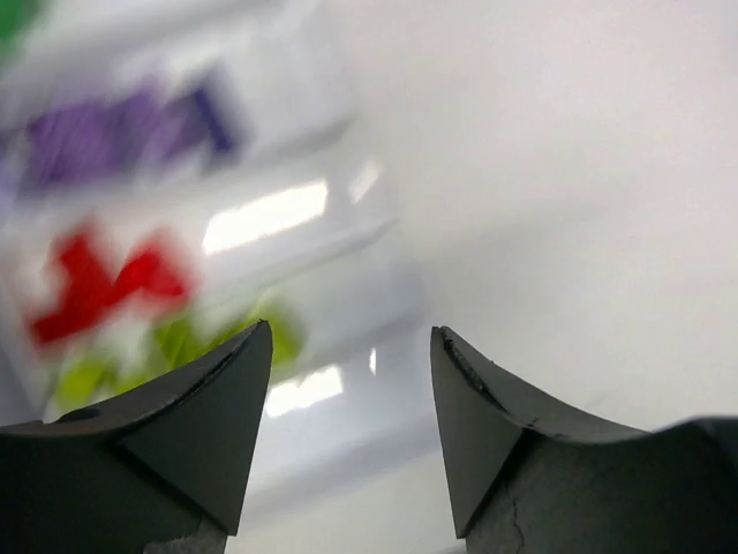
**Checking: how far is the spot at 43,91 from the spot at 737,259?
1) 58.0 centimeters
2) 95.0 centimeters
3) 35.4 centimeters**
1

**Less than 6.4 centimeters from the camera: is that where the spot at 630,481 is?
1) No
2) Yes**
2

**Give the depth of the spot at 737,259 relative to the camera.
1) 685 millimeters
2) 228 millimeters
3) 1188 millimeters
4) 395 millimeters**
4

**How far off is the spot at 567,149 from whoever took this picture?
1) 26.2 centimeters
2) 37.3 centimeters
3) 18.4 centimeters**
2

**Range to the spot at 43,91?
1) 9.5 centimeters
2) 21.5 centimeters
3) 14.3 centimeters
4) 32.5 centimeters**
4

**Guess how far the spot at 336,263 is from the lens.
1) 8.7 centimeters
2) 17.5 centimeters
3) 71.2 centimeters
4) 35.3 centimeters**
4

